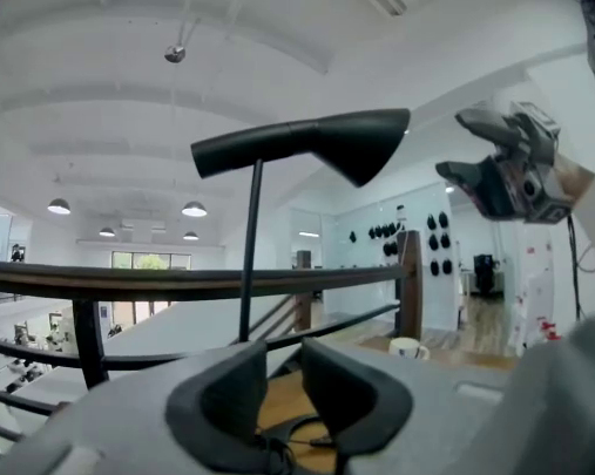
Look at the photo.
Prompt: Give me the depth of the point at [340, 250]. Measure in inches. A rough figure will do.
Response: 176 inches

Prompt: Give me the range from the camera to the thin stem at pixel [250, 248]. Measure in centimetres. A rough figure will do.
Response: 20 centimetres

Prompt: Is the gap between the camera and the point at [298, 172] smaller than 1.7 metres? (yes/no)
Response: No

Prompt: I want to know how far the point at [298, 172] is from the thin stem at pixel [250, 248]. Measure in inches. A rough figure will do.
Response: 99 inches

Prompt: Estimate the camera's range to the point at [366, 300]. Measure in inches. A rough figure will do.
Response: 150 inches

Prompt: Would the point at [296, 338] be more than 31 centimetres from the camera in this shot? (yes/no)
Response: Yes

